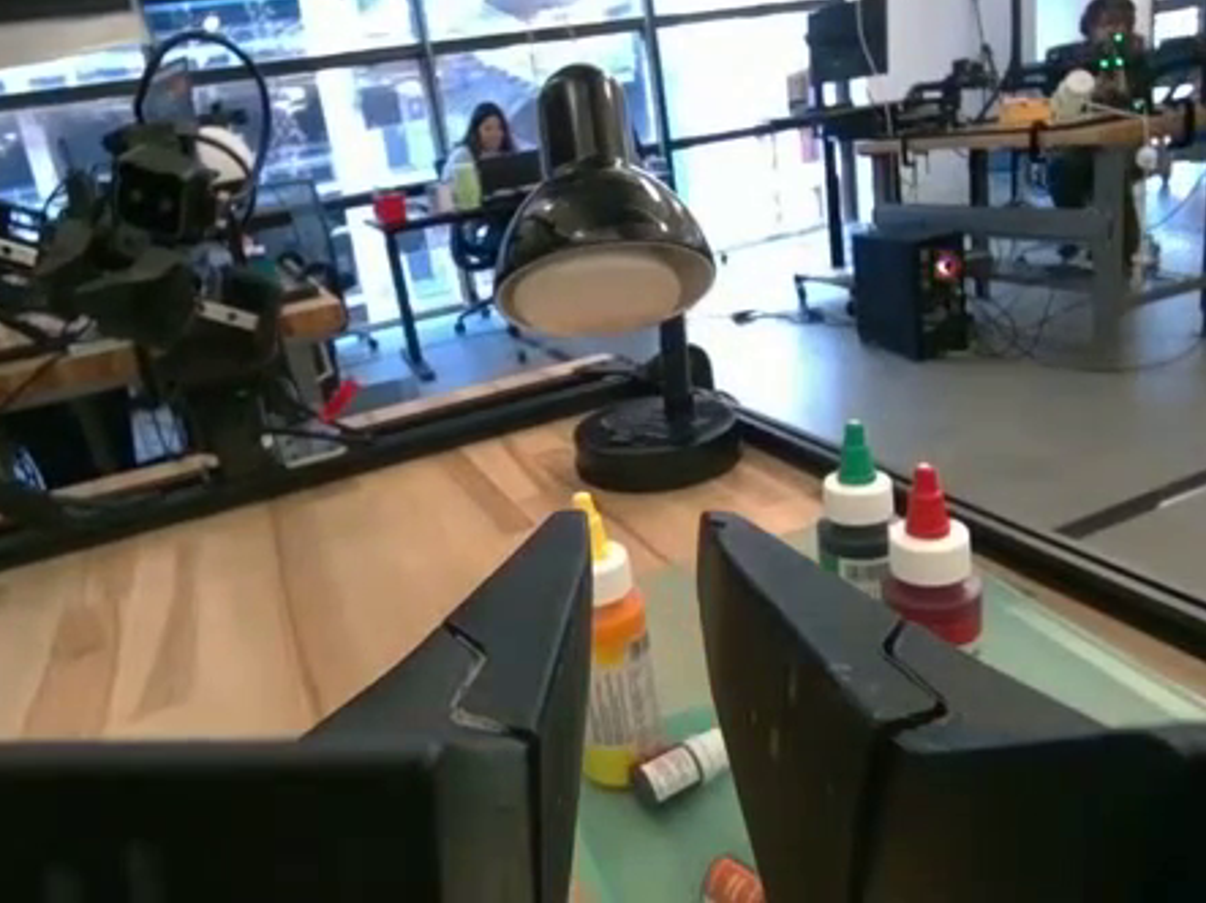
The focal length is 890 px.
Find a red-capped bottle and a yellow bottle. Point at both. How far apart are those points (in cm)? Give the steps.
Red-capped bottle: at (935, 591), depth ≈ 30.6 cm
Yellow bottle: at (624, 735), depth ≈ 34.2 cm
Offset across the image ≈ 12.3 cm
Depth offset = 34.2 - 30.6 = 3.6 cm
Straight-line distance = √(offset across the image² + depth offset²) = √(12.3² + 3.6²) = 12.8 cm
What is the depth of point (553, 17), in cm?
421.6
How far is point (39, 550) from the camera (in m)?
0.68
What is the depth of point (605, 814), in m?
0.34
